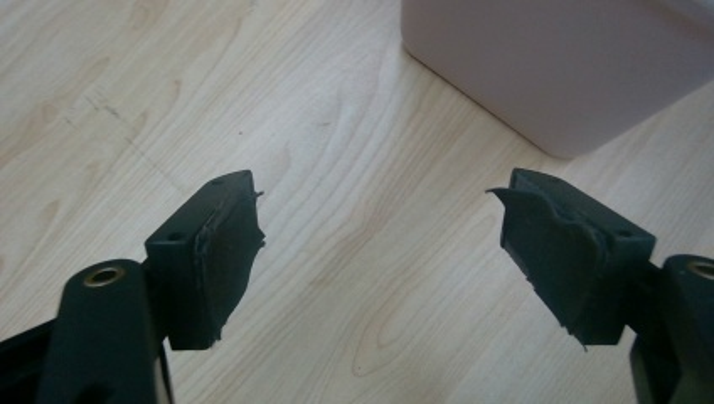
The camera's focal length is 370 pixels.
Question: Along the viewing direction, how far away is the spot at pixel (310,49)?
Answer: About 26.0 cm

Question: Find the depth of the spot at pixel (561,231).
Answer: About 8.1 cm

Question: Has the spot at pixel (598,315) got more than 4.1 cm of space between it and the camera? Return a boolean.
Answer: True

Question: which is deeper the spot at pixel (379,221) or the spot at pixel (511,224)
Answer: The spot at pixel (379,221)

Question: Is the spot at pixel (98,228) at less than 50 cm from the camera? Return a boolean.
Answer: True

